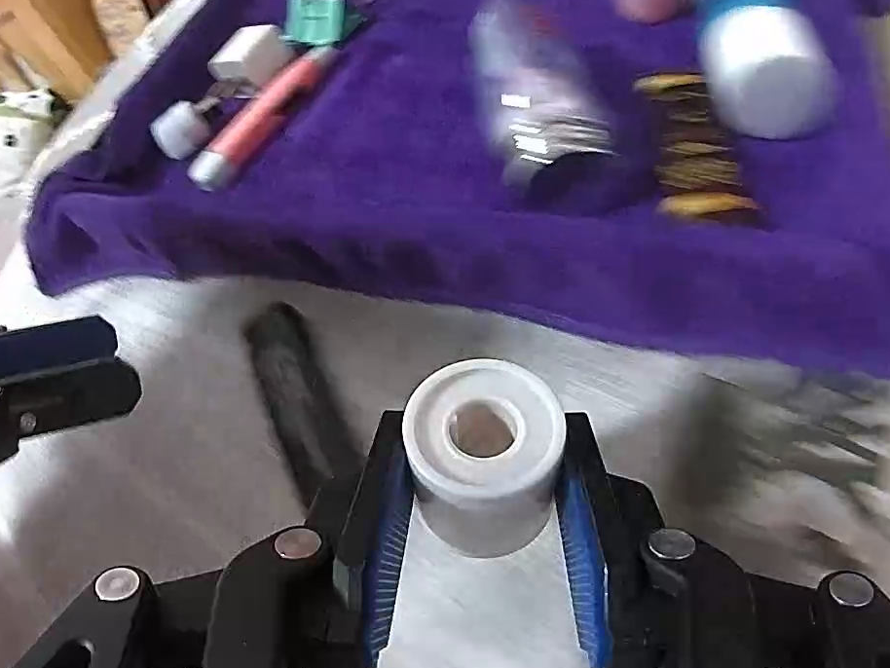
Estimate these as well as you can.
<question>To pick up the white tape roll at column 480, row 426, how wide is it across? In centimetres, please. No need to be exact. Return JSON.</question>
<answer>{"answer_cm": 3}</answer>
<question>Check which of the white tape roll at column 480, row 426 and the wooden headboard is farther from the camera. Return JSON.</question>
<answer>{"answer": "wooden headboard"}</answer>
